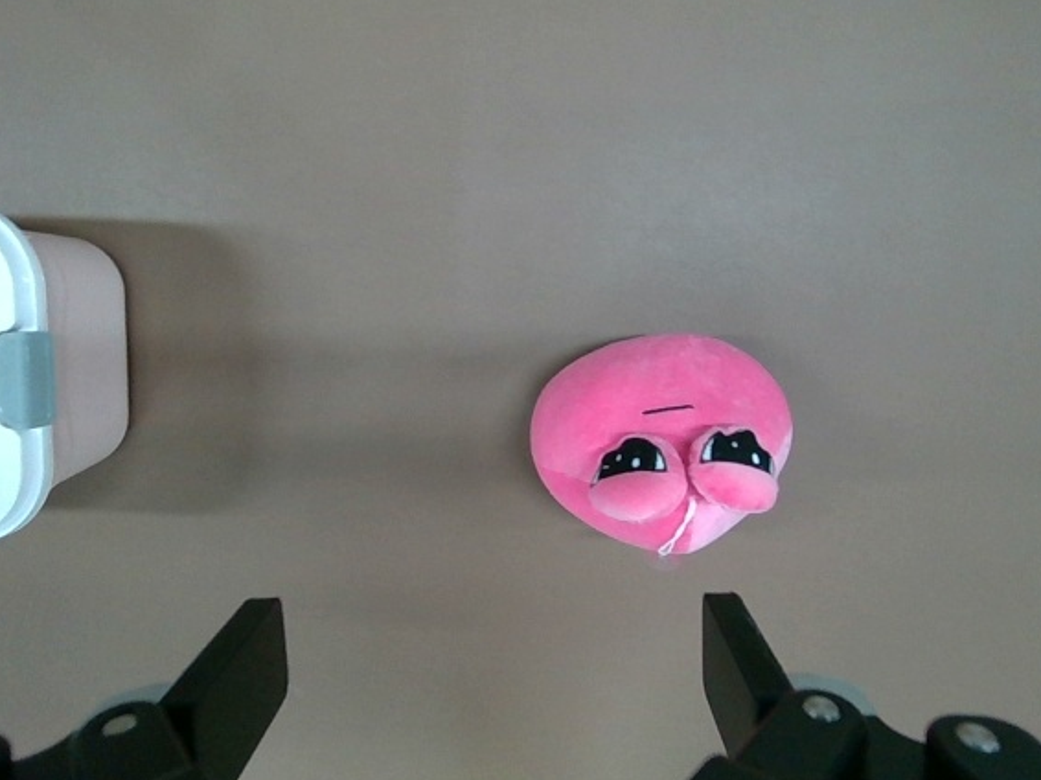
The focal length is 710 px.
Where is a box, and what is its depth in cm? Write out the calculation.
Position in the image: (22, 378)
Endpoints: (38, 234), (38, 512)
Apparent size = 512 − 234 = 278 px
Actual size ≈ 20.2 cm
Depth = focal length × actual size ÷ apparent size = 710 × 20.2 ÷ 278 = 51.6 cm
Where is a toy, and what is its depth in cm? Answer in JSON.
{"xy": [661, 440], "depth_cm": 45.1}
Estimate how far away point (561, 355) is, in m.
0.60
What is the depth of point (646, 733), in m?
0.64
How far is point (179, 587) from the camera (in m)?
0.65
